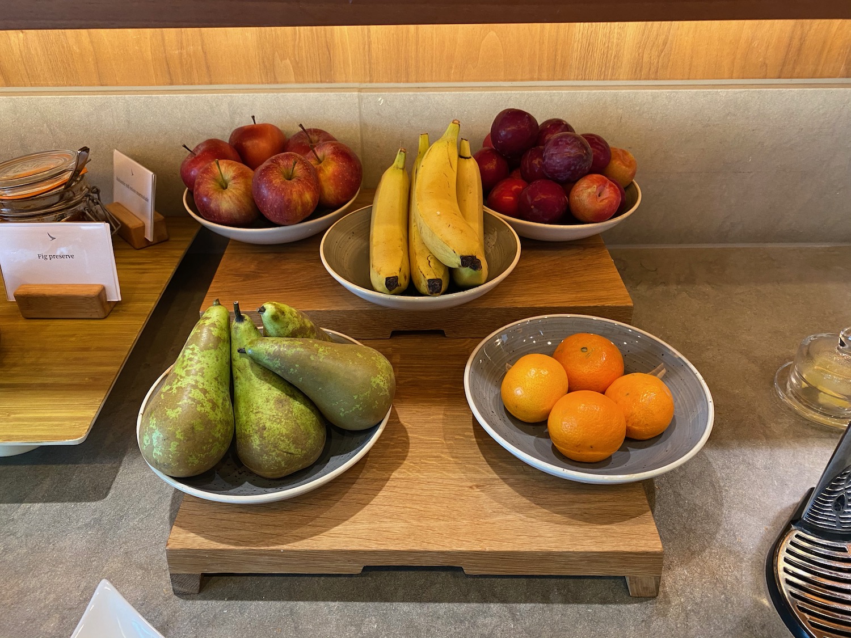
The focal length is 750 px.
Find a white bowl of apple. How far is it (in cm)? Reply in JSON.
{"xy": [270, 183], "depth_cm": 84.5}
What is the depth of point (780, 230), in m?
1.12
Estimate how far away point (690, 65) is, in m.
0.99
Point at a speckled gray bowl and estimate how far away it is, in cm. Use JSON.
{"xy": [282, 488], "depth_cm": 65.3}
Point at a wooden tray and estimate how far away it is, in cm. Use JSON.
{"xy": [428, 503], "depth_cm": 68.7}
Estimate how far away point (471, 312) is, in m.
0.85
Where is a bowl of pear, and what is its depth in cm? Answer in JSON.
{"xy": [261, 409], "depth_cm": 63.5}
